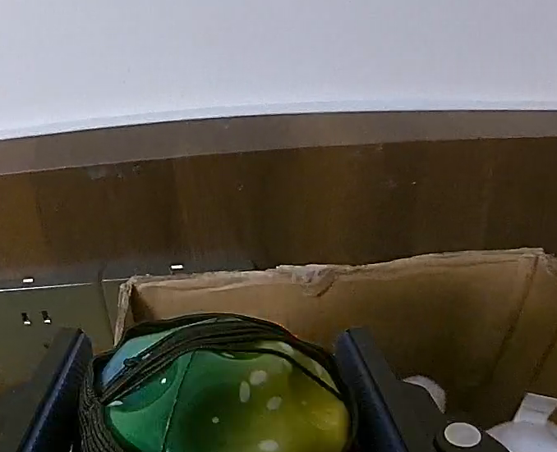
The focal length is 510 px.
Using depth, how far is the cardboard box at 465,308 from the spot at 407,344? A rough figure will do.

~39 mm

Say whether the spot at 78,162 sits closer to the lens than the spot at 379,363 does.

No

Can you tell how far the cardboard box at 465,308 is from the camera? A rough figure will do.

~273 mm

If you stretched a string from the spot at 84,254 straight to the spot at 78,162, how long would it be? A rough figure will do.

~52 mm

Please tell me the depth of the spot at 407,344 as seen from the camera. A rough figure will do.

~279 mm

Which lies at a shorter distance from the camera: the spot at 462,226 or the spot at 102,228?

The spot at 102,228

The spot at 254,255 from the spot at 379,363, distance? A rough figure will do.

~179 mm

